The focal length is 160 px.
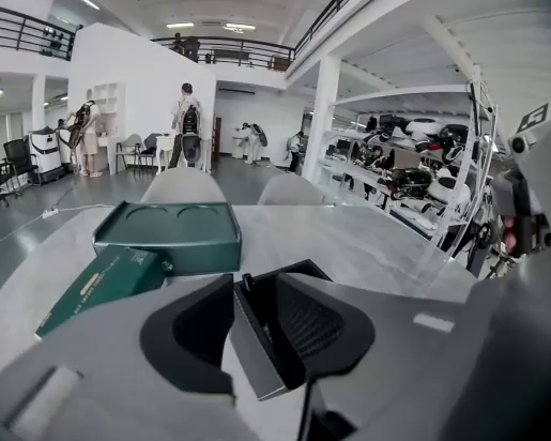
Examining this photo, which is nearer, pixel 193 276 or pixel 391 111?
pixel 193 276

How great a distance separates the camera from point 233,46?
3042 mm

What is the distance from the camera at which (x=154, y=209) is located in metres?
0.29

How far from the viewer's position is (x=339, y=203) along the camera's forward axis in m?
2.11

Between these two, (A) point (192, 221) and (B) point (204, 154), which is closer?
(A) point (192, 221)

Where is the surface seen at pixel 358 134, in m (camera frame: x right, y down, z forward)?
(0.972, -0.940, 1.582)

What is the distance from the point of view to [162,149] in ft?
7.99

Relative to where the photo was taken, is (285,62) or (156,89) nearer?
(156,89)

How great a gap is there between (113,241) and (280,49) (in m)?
6.11

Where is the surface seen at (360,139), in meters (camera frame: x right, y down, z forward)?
(0.983, -0.882, 1.601)

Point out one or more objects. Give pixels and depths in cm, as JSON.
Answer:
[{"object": "slim dark marker", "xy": [248, 291], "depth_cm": 15.5}]

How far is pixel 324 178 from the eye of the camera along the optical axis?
3426 mm

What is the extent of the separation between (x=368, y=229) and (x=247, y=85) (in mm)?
5566

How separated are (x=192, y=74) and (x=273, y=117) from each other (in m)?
3.09

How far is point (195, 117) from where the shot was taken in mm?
1976

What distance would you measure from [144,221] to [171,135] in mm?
3426

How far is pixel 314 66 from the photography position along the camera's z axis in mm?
2297

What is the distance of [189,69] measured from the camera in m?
2.10
